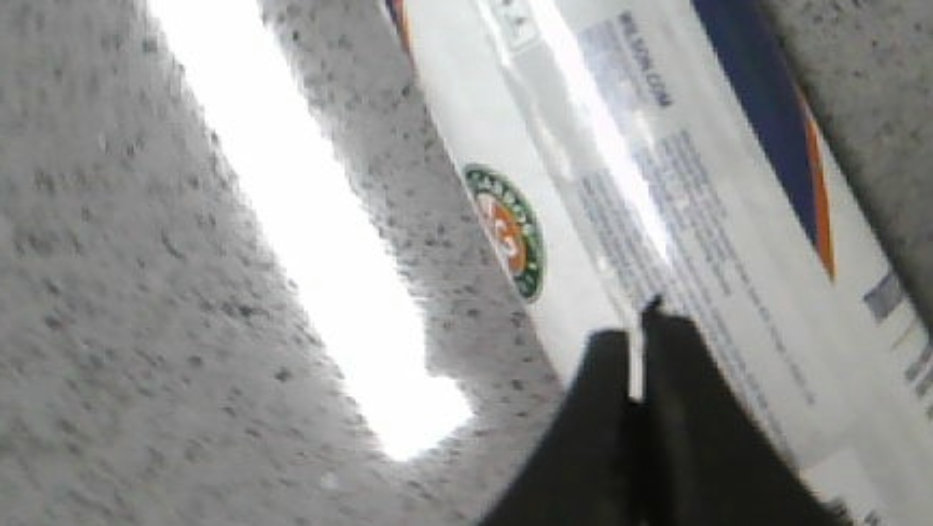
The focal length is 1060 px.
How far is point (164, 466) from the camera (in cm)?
25.5
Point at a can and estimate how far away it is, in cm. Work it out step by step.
Position in the image: (628, 128)
Opposite edges: (514, 283), (818, 129)
Apparent size = sqrt((818 - 514)^2 + (283 - 129)^2) = 341 px
Physical size: about 6.7 cm
Depth = focal length * physical size / apparent size = 1060 * 6.7 / 341 = 20.8 cm
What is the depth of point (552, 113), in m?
0.195
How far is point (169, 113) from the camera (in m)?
0.262
